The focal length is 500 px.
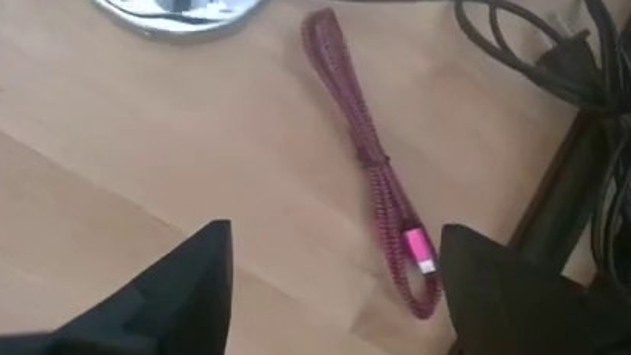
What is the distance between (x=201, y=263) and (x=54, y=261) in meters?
0.158

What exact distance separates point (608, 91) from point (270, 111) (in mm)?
162

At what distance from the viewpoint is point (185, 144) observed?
0.221 m

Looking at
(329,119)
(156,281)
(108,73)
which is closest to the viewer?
(156,281)

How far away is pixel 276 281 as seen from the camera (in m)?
0.231

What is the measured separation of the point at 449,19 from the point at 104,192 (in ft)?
0.596

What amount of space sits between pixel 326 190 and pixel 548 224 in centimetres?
11.1

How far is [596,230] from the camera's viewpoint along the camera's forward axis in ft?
0.810

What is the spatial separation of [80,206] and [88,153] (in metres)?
0.023

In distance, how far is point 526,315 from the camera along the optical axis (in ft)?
0.240

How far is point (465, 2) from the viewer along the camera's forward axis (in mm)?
248

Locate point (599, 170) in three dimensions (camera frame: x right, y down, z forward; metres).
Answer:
(0.138, -0.003, 0.250)

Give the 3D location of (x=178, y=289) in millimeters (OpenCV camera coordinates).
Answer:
(-20, 17, 73)

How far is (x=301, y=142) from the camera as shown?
23.2cm

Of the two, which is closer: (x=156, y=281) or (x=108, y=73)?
(x=156, y=281)

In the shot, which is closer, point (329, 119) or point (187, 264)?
point (187, 264)

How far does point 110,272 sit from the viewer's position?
21.5cm

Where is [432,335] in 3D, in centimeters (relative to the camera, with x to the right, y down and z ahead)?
(5.7, 7.8, 24.9)

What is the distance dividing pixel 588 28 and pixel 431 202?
12.3 cm

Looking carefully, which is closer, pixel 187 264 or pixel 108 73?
pixel 187 264

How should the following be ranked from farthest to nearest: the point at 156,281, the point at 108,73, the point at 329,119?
the point at 329,119, the point at 108,73, the point at 156,281

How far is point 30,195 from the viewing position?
0.677 feet

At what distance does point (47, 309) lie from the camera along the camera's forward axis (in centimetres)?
20.9
